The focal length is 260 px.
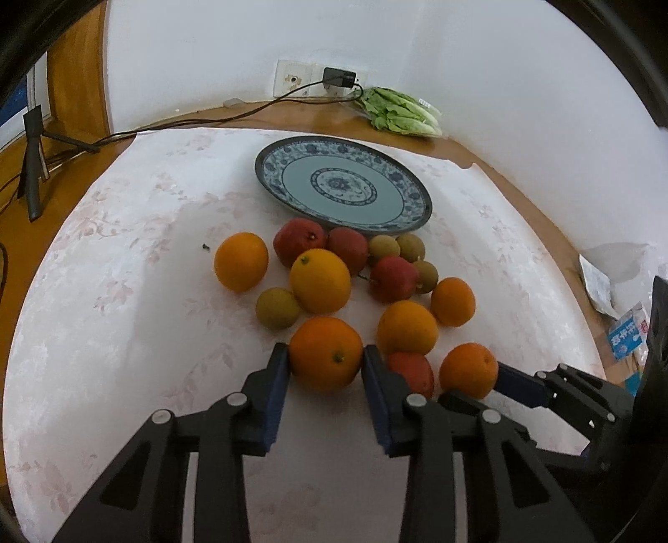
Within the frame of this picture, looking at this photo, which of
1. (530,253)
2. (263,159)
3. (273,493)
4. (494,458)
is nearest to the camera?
(494,458)

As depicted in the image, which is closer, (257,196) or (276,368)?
(276,368)

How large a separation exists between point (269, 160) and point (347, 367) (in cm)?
21.0

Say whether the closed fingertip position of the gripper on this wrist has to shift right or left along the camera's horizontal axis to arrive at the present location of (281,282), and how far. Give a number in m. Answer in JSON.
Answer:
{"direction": "left", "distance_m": 0.028}

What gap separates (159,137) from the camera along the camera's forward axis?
263mm

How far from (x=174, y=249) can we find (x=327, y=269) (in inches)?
4.45

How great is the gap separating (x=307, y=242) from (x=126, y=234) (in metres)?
0.15

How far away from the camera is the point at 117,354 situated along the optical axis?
0.11 metres

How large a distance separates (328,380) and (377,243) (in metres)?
0.10

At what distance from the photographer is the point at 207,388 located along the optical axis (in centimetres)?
11.4

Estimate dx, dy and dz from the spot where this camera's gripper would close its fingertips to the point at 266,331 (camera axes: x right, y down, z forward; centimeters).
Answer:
(-3.3, -0.9, 1.0)

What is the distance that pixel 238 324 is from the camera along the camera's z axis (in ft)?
0.46

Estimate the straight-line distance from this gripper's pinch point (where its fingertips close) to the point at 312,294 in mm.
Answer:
31

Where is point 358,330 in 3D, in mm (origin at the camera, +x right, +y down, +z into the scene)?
(21, 27, 155)

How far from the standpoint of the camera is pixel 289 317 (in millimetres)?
133

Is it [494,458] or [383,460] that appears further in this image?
[383,460]

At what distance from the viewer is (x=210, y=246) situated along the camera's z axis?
0.549 ft

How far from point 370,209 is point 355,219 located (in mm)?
25

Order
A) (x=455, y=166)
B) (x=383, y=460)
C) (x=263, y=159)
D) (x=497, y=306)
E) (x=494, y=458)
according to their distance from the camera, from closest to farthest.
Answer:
1. (x=494, y=458)
2. (x=383, y=460)
3. (x=497, y=306)
4. (x=263, y=159)
5. (x=455, y=166)

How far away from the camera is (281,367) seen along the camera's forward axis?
0.10 metres

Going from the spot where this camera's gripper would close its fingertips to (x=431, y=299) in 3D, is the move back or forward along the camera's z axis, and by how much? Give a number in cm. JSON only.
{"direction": "forward", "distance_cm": 3.8}

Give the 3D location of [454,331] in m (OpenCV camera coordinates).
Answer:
(0.096, 0.033, 0.171)

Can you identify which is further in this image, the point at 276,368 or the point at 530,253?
the point at 530,253

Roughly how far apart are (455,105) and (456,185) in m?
0.42

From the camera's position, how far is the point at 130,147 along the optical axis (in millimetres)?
243

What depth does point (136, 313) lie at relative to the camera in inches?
4.93

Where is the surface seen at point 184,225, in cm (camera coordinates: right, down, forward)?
(-10.8, -4.7, 17.4)
